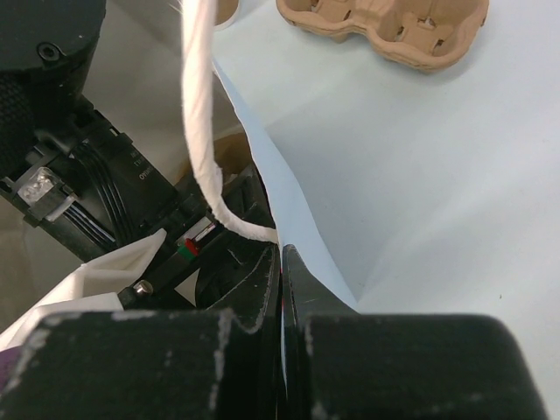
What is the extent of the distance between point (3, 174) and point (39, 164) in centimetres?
1.4

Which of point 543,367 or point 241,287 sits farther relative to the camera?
point 543,367

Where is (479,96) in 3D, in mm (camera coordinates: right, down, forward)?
(210, -124, 362)

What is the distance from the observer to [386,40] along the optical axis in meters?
0.370

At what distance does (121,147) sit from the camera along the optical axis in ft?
0.515

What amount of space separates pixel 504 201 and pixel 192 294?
309mm

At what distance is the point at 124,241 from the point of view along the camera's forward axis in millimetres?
152

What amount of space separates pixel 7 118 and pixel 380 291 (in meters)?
0.320

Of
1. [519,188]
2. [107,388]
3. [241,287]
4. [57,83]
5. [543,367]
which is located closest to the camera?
[107,388]

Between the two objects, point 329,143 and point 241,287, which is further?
point 329,143

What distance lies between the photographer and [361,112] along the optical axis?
0.385m

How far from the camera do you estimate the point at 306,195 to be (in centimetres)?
38.0

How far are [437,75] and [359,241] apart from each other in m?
0.205

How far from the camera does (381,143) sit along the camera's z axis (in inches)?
14.75

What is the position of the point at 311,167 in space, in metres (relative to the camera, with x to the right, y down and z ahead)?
(0.030, -0.050, 0.385)

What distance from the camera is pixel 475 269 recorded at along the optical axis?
332 millimetres

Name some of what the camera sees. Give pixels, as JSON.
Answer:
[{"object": "white cord handle", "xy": [199, 115]}]

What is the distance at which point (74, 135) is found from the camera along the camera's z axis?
0.474 ft
